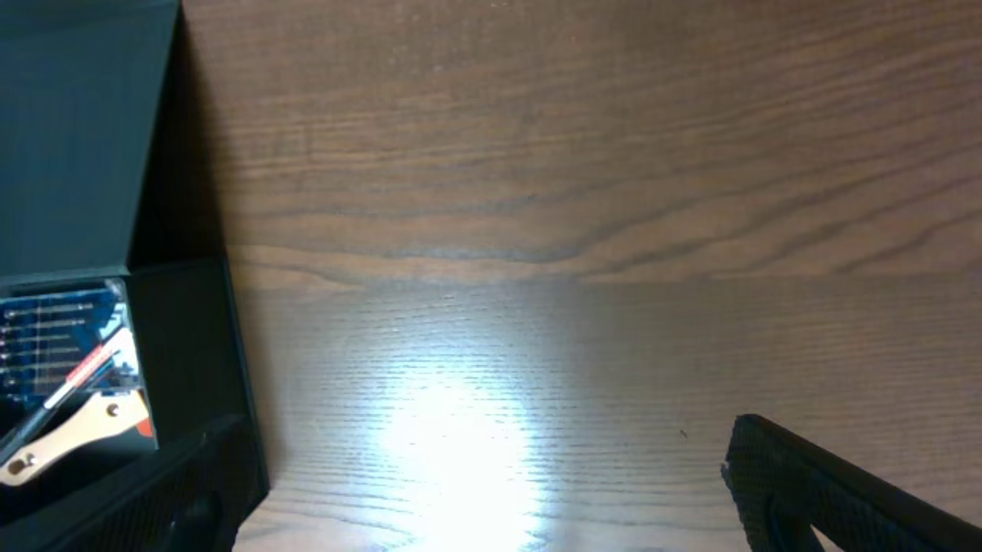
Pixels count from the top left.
**Question:** How far off is the lid from the fingertips in each gripper direction? (Unit: mm) A rough figure will do. Reply in plain English.
**Answer:** The move is 263 millimetres left, 73 millimetres up and 278 millimetres forward.

